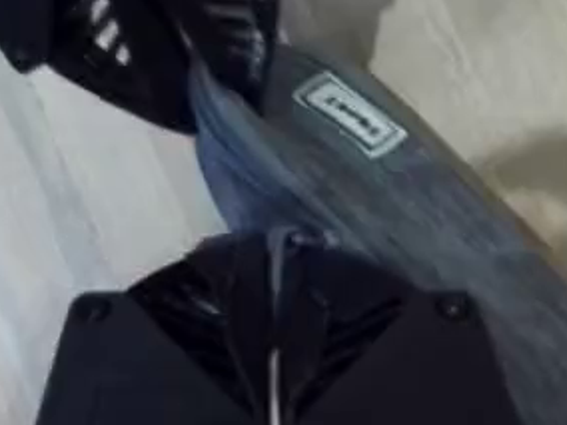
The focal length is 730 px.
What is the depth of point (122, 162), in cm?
33.2
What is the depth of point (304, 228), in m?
0.22
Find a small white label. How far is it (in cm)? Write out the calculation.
Pixel: (324, 96)
Endpoints: (309, 82), (394, 149)
Span in the image = √((394 − 309)² + (149 − 82)²) = 108 px
Actual span ≈ 3.7 cm
Depth = focal length × actual span / span in the image = 730 × 3.7 / 108 = 25.0 cm
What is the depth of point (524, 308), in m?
0.22
